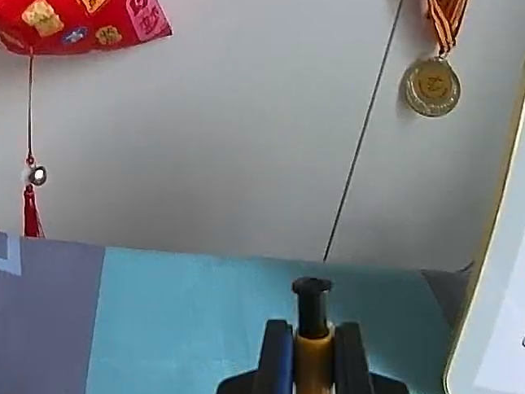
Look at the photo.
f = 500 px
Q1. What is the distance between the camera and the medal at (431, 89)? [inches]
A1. about 20.9 in

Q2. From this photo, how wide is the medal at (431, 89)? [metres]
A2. about 0.064 m

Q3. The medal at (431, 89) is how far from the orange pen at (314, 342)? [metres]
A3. about 0.468 m

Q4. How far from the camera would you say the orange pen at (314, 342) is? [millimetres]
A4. about 111 mm

